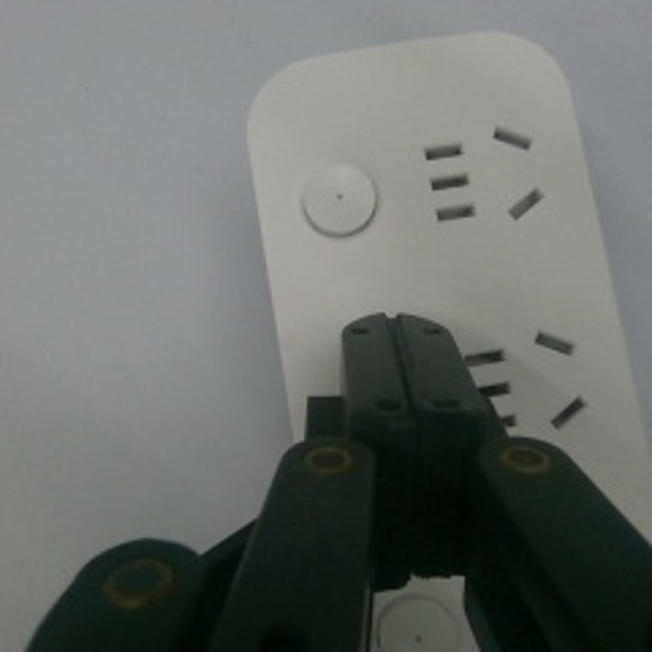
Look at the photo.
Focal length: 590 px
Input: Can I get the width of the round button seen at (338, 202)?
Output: ~14 millimetres
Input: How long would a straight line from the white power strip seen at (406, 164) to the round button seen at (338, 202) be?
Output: ~16 millimetres
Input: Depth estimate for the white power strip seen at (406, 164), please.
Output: ~116 millimetres
